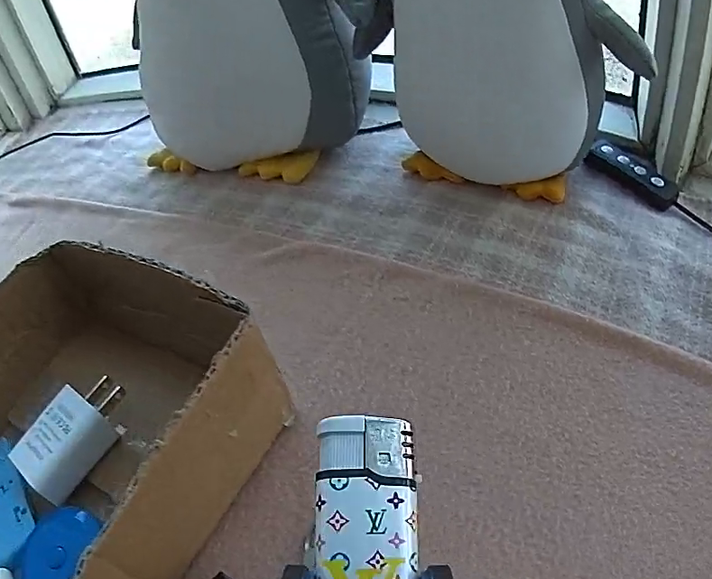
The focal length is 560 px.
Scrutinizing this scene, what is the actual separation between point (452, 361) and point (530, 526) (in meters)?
0.085

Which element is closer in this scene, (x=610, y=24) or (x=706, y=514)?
(x=706, y=514)

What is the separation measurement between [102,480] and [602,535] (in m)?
0.219

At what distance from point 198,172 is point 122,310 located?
16.8cm

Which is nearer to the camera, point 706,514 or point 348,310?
point 706,514

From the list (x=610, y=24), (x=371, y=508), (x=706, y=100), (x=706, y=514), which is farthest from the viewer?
(x=706, y=100)

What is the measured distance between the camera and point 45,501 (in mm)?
226

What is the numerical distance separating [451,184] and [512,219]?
0.167ft

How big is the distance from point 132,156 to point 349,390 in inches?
13.53

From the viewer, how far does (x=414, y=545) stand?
0.108 meters

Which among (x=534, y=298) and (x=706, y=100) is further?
(x=706, y=100)

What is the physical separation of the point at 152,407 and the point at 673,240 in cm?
30.3

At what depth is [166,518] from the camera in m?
0.174

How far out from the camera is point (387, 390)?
24.6 centimetres

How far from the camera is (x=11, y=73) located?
586mm

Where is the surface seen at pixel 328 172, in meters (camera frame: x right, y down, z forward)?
(-0.019, -0.082, 0.385)

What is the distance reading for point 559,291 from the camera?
278 millimetres

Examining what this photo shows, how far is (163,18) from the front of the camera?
1.114ft

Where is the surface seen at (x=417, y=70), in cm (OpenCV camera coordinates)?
(3.5, -13.3, 31.5)

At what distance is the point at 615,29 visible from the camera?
25.6 centimetres

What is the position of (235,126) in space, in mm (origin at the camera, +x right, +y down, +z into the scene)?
(-81, -116, 373)

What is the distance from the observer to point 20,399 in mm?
276

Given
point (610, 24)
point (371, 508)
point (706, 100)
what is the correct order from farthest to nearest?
point (706, 100) > point (610, 24) > point (371, 508)
